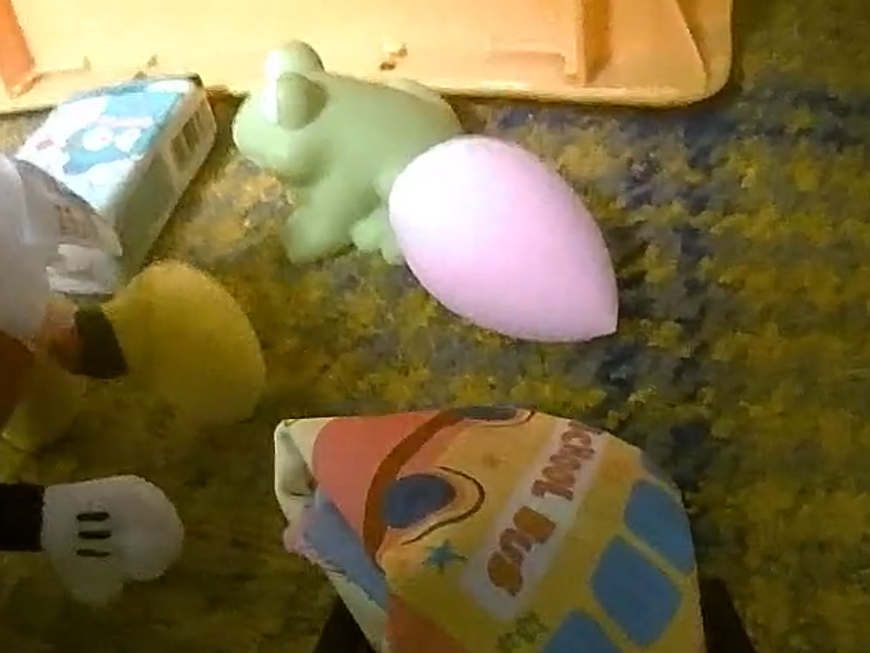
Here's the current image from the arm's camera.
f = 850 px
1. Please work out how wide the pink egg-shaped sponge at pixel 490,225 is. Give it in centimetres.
My estimate is 3.6 cm.
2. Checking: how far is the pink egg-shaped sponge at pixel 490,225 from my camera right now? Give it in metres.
Approximately 0.167 m.
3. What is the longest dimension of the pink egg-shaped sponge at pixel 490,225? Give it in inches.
2.1 in, roughly.
